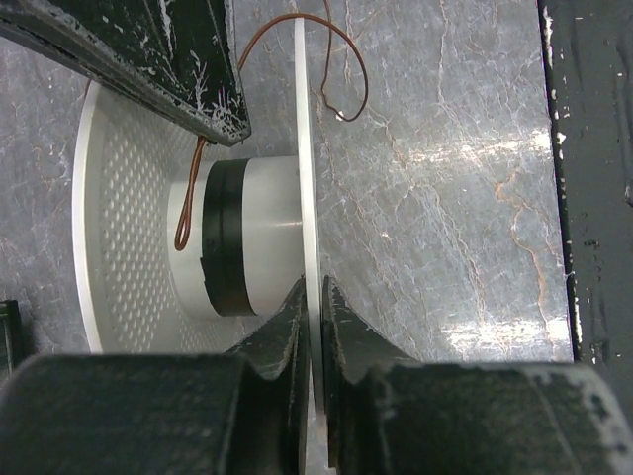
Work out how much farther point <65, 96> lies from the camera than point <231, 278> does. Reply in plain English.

About 159 millimeters.

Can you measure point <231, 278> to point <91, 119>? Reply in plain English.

I get 88 millimeters.

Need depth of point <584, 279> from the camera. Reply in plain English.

That's 271 millimeters.

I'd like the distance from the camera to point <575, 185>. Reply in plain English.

Roughly 272 millimeters from the viewpoint.

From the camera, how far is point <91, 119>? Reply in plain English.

Point <91, 119> sits about 141 millimeters away.

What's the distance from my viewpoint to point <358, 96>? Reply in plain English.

About 300 millimeters from the camera.

